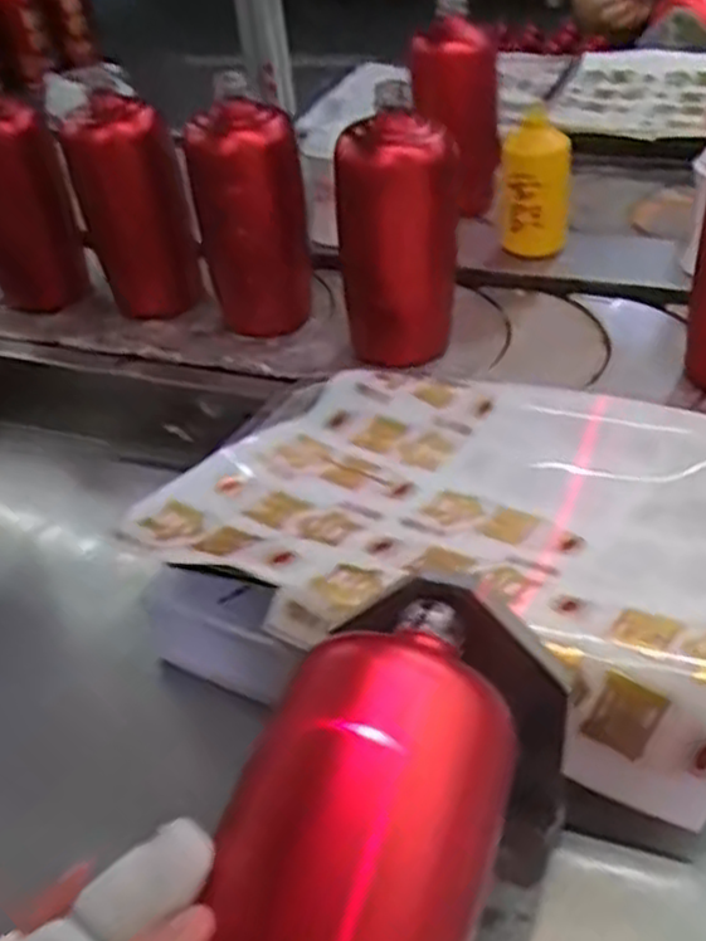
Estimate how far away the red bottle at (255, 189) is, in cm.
66.7
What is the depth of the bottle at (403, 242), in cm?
62.4
